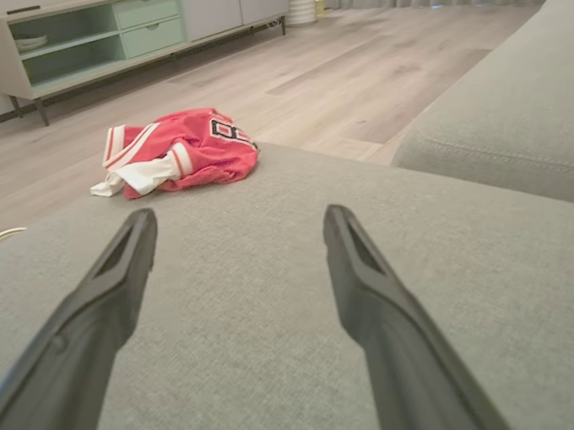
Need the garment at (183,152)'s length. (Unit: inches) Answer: ~7.2 in.
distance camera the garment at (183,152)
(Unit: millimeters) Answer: ~446 mm.
